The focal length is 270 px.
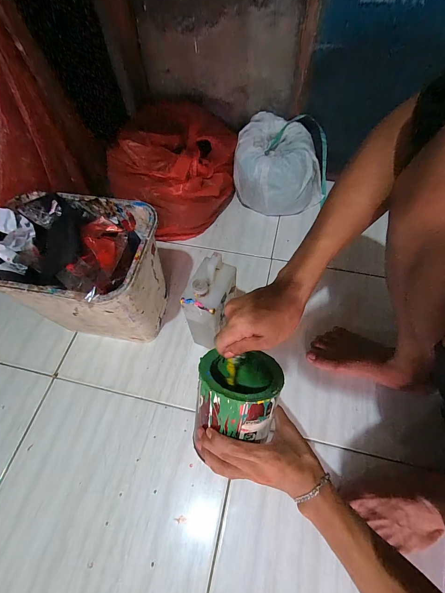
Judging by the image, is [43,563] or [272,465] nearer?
[272,465]

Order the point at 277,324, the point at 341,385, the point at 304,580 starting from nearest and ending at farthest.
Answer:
the point at 277,324, the point at 304,580, the point at 341,385

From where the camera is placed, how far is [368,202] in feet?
0.984

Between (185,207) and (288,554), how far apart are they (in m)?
0.702

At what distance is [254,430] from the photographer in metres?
0.319

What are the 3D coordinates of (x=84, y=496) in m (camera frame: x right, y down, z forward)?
(-0.239, 0.348, 0.446)

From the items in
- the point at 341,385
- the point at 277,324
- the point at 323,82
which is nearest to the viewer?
the point at 277,324

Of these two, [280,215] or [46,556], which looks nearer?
[46,556]

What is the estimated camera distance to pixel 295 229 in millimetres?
742

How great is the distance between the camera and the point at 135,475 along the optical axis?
0.459 metres

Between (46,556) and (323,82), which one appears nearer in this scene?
(46,556)

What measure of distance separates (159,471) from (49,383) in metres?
0.295

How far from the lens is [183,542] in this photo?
0.404m

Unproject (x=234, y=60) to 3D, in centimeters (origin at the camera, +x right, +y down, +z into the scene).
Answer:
(3.3, -64.8, 79.0)

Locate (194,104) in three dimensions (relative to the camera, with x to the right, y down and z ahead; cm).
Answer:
(-7.9, -54.6, 81.2)

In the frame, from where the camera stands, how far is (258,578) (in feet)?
1.256

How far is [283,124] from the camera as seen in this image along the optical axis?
705mm

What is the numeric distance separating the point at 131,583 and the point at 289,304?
1.610ft

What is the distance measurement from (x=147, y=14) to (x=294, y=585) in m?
1.140

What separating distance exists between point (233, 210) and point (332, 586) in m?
0.799

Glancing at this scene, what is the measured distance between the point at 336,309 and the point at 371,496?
35.0cm

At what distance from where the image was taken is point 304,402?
20.28 inches

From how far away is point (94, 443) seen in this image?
0.485 m
